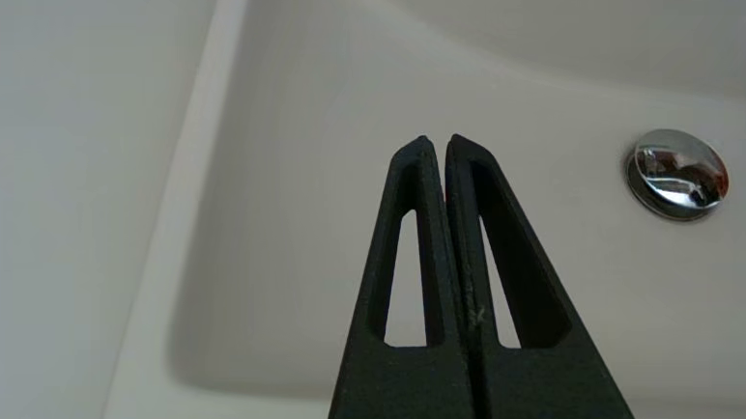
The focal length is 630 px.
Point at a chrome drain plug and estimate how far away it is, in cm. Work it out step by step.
Pixel: (674, 164)
Edges: (635, 144), (717, 206)
Apparent size = √((717 − 635)² + (206 − 144)²) = 103 px
True size ≈ 6.9 cm
Depth = focal length × true size / apparent size = 630 × 6.9 / 103 = 42.2 cm
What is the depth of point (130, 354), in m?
0.216
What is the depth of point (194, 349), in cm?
24.8
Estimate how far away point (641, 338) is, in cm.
37.9
